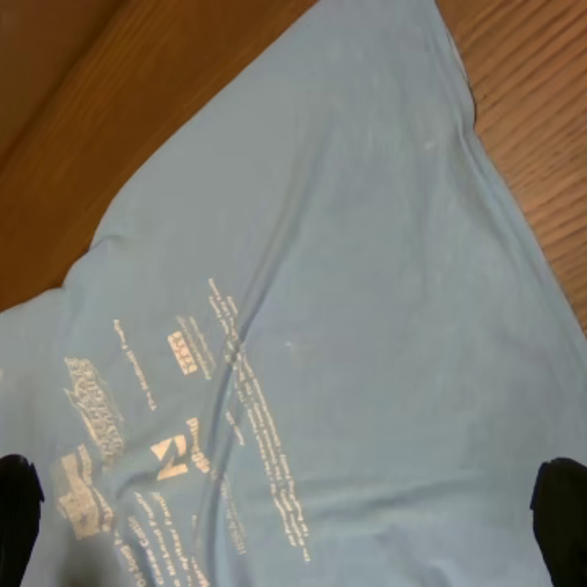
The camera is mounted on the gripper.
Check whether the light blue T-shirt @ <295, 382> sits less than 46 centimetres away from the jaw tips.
Yes
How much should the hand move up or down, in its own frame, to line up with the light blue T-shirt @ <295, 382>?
17.9 centimetres down
